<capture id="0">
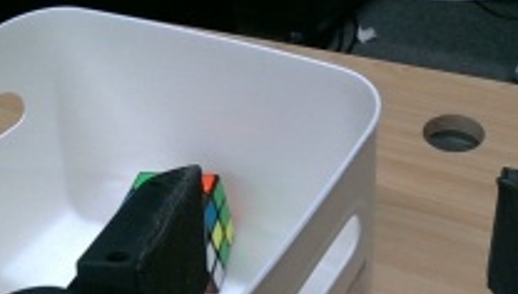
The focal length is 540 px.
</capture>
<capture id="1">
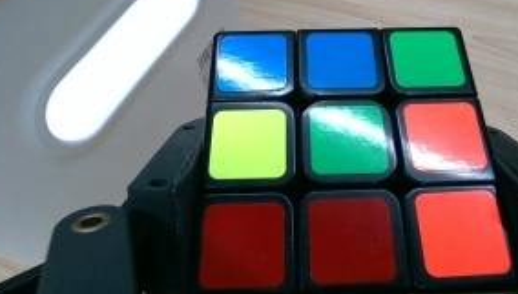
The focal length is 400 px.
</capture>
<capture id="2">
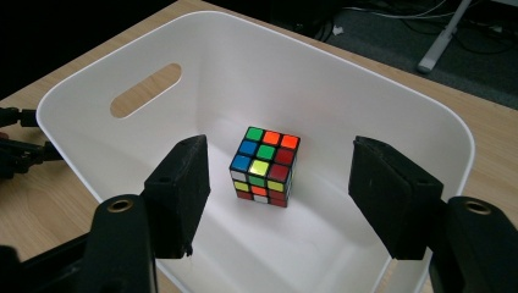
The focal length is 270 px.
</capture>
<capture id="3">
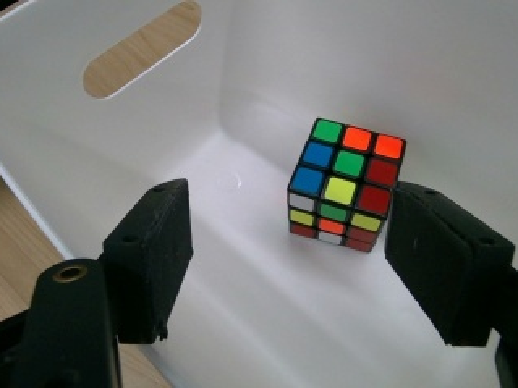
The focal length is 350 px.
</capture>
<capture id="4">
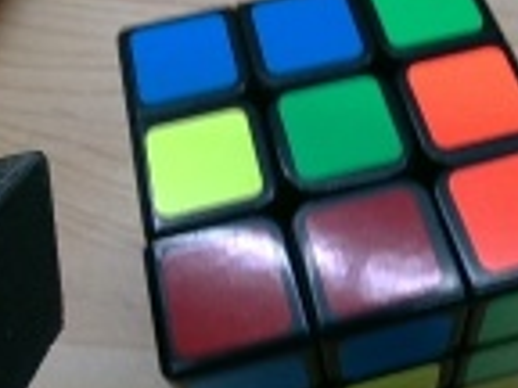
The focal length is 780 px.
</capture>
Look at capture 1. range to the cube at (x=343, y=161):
0.076 m.
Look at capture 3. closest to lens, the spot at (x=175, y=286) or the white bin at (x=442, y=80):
The spot at (x=175, y=286).
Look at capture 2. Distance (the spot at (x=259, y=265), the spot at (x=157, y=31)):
0.237 m.
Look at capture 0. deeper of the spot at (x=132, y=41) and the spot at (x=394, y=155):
The spot at (x=394, y=155).
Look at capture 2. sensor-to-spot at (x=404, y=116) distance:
0.192 m.
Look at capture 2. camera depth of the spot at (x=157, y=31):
0.237 m.
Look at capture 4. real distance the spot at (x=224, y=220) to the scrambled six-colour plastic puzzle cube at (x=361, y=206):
0.017 m.
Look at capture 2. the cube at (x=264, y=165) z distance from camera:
0.249 m.
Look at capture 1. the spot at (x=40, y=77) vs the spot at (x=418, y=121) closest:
The spot at (x=418, y=121).
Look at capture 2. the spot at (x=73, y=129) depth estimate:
0.216 m.
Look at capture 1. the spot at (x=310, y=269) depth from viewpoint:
0.068 m.
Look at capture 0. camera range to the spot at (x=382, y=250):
0.357 m.
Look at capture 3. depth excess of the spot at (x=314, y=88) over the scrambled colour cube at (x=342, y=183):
0.054 m.
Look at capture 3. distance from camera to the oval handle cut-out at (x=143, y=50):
0.341 m.
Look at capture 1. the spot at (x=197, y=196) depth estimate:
0.078 m.
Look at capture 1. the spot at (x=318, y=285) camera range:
0.067 m.
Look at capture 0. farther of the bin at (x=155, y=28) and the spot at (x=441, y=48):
The spot at (x=441, y=48).
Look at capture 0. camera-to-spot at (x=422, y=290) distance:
0.327 m.
